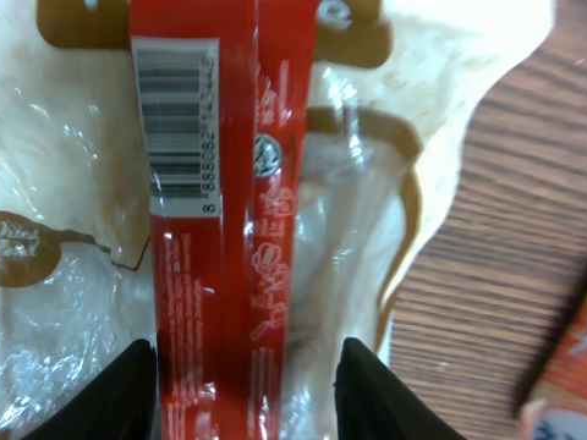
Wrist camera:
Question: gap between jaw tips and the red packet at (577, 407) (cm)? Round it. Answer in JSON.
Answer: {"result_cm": 10}

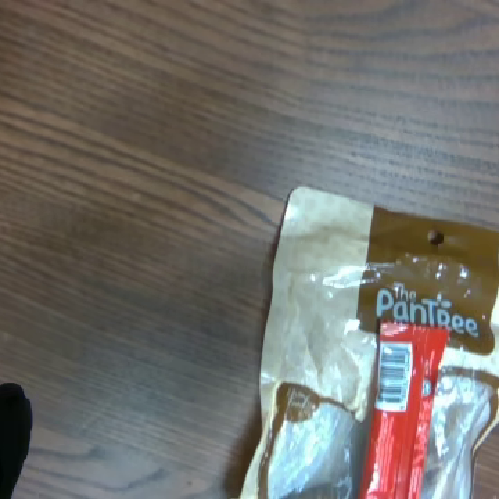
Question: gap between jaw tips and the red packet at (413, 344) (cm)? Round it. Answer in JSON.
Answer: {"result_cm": 14}

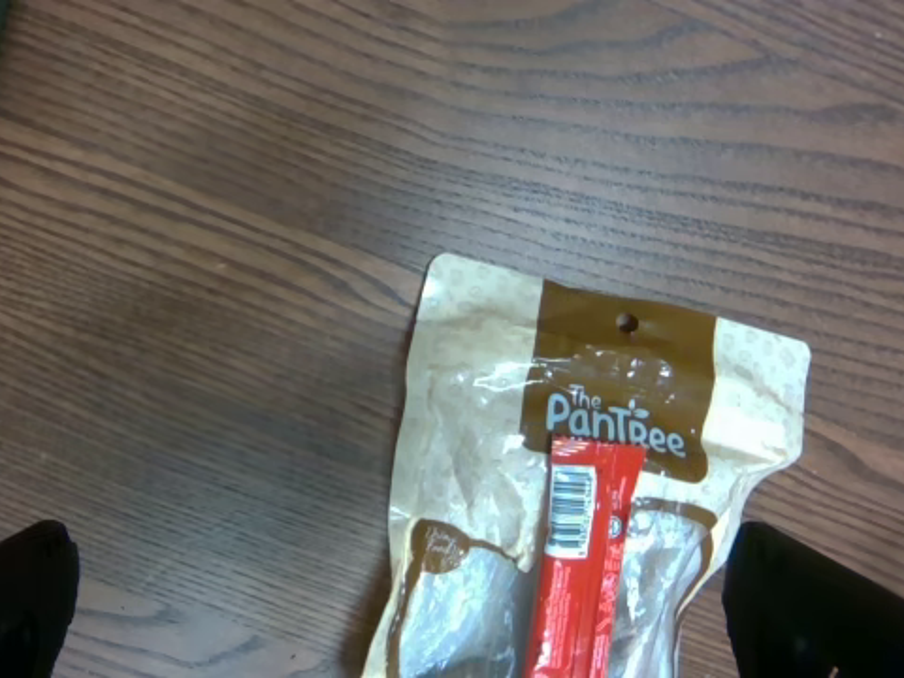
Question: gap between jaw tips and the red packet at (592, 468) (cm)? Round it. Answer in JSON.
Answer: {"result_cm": 14}

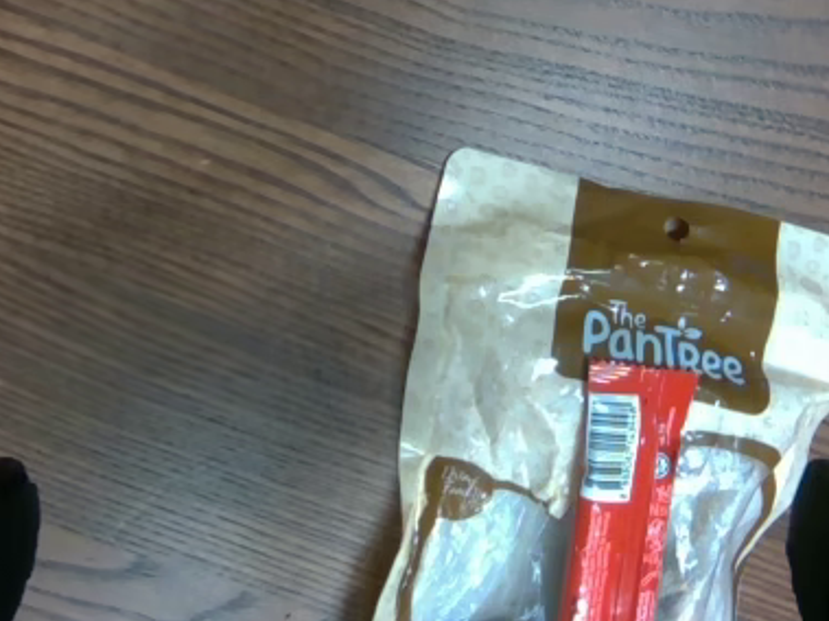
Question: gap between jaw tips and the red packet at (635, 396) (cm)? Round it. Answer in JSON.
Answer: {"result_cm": 14}

